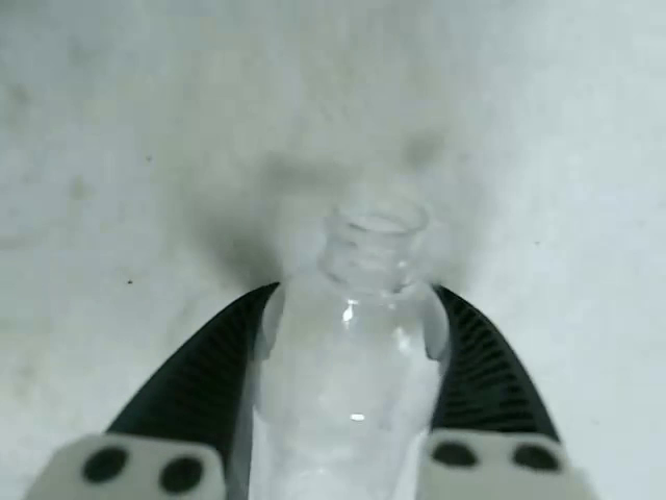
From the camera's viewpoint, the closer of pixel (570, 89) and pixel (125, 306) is pixel (570, 89).
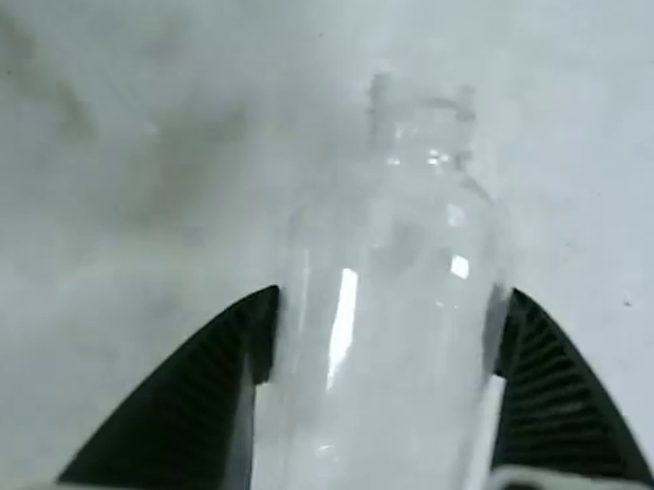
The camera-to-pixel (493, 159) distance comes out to 16.4 cm.
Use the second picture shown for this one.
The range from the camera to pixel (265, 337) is 12.5 cm.
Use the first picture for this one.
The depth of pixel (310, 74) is 10.9 cm.
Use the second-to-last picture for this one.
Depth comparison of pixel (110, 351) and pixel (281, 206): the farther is pixel (110, 351).
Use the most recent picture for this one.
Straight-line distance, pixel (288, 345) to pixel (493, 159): 7.7 cm.
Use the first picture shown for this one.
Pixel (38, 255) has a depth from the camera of 13.2 cm.
